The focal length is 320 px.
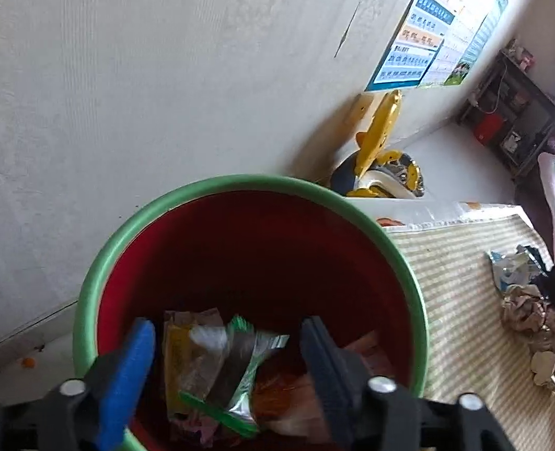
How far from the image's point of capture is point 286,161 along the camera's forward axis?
26.96 inches

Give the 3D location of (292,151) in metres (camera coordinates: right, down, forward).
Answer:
(0.033, -0.154, 0.664)

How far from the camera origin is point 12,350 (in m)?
0.421

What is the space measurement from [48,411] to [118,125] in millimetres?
319

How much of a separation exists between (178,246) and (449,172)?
5.511 ft

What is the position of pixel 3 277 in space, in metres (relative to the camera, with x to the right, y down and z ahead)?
(-0.361, 0.066, 0.309)

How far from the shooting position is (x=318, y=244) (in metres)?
0.286

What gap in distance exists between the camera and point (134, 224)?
19.7 cm

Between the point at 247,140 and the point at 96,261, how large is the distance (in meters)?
0.389

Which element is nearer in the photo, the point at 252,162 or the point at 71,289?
the point at 71,289

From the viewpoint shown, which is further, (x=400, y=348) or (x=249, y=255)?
(x=249, y=255)

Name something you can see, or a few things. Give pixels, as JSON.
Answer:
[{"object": "dark shelf", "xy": [514, 118]}]

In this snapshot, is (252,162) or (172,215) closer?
(172,215)

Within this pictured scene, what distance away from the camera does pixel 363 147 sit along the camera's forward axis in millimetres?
729

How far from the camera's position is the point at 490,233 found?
417 millimetres

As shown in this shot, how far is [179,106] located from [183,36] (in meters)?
0.095

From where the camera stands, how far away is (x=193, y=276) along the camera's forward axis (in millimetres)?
301

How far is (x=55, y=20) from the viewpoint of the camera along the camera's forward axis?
0.550 feet
